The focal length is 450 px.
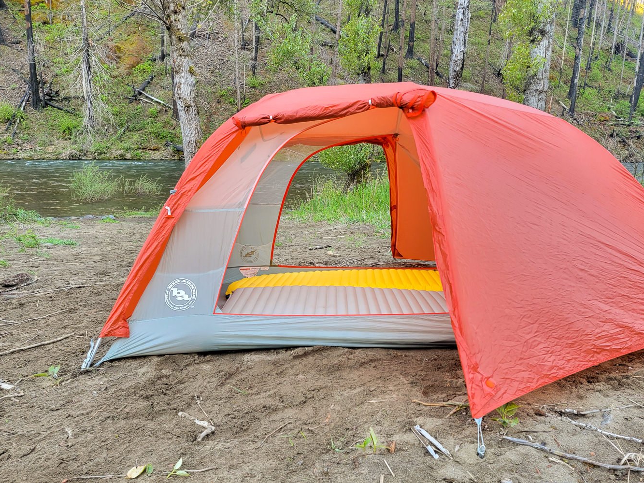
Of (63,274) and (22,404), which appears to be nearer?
(22,404)

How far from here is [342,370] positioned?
2597mm

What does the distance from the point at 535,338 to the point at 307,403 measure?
3.95 feet

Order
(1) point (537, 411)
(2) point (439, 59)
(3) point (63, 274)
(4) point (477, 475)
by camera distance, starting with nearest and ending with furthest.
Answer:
(4) point (477, 475) < (1) point (537, 411) < (3) point (63, 274) < (2) point (439, 59)

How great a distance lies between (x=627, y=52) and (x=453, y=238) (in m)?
43.1

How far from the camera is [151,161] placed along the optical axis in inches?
749

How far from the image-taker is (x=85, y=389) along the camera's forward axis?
2.56 metres

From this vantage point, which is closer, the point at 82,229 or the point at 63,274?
the point at 63,274

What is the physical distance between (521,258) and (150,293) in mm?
2265

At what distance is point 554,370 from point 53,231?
22.5 ft

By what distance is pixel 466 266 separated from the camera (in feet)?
7.37

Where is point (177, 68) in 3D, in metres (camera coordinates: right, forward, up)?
(-1.72, 5.37, 2.06)

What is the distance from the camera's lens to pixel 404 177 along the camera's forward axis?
480 cm

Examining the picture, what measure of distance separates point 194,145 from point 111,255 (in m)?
1.66

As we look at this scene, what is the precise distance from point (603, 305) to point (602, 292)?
72mm

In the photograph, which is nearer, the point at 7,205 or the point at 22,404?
the point at 22,404

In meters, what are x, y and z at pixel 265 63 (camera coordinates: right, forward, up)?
(-3.22, 25.94, 10.30)

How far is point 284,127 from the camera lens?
3.08m

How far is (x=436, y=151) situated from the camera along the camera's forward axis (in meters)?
2.44

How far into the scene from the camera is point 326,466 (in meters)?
1.85

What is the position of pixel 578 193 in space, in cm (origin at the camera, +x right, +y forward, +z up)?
(154, 262, 29)

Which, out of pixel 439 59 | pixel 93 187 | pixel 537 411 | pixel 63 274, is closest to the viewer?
pixel 537 411

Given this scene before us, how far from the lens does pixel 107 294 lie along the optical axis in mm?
3970
